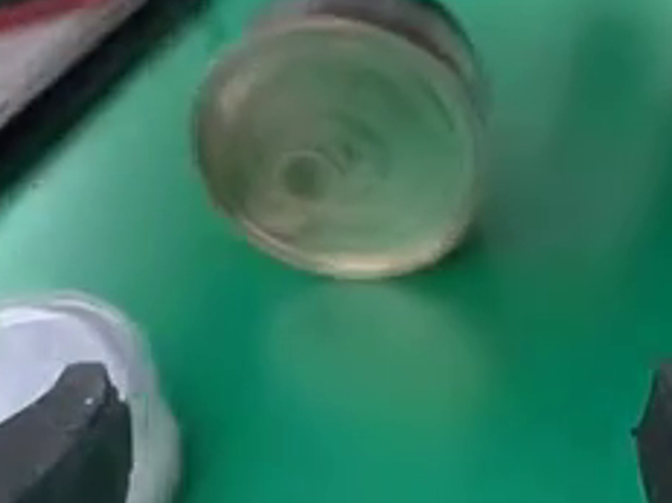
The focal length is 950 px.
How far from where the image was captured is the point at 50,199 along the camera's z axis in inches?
14.77

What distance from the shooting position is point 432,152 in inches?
10.86

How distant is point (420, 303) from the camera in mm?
292

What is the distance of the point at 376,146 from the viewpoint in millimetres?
278

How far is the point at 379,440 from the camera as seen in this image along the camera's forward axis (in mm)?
255

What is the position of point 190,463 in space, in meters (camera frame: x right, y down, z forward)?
(-0.041, 0.059, 0.261)

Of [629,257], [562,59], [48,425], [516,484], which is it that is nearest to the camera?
[48,425]

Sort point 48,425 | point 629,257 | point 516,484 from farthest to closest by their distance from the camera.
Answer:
point 629,257
point 516,484
point 48,425

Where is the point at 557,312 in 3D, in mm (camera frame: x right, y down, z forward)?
(64, 18, 278)

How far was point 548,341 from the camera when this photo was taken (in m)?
0.27

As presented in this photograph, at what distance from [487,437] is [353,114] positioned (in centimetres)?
9.8

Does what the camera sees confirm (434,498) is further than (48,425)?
Yes

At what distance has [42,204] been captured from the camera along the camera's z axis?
373 mm

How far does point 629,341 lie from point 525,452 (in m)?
0.05

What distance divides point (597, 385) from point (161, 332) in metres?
0.14

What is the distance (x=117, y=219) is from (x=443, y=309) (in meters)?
0.14

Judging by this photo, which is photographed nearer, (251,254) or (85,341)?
(85,341)

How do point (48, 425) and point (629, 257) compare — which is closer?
point (48, 425)

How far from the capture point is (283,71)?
0.27 meters

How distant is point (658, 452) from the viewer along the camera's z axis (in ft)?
0.33

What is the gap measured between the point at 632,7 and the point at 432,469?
242 millimetres

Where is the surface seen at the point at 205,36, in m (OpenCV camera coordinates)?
(-0.064, -0.105, 0.456)

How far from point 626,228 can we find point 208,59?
0.22m
